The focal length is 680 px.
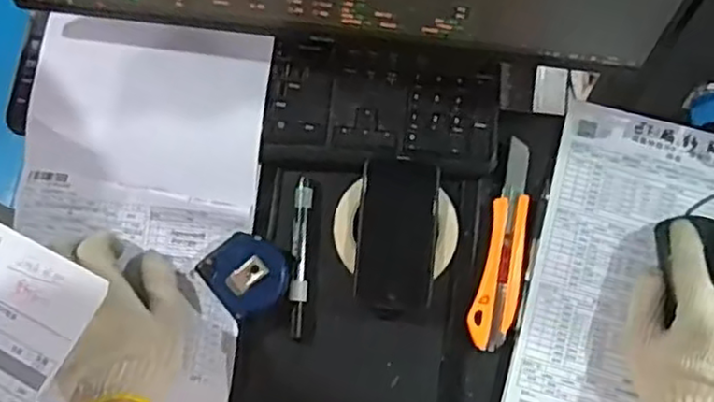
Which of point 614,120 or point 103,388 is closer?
point 103,388

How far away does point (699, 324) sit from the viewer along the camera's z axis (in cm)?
52.1

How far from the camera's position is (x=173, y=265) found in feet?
1.970

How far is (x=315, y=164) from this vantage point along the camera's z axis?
612mm

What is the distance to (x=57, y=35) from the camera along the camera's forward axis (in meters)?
0.626

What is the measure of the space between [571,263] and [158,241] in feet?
1.200

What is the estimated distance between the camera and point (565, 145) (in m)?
0.618

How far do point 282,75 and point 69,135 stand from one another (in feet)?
0.651

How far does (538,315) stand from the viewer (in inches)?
22.97

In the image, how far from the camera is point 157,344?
1.834 ft

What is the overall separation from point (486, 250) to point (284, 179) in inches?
7.50

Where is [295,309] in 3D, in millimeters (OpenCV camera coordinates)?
(-53, 95, 594)

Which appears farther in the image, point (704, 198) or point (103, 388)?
point (704, 198)

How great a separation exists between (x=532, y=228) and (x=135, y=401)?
1.176ft

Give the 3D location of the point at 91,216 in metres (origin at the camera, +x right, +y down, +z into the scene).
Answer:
(-0.239, 0.014, 0.614)

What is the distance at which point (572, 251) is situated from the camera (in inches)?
23.49

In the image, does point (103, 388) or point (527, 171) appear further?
point (527, 171)

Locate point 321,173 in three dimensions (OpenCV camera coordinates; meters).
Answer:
(-0.031, -0.025, 0.612)

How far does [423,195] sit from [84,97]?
31.9 cm

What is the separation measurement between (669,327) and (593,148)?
0.556 ft

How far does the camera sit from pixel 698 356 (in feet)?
1.699
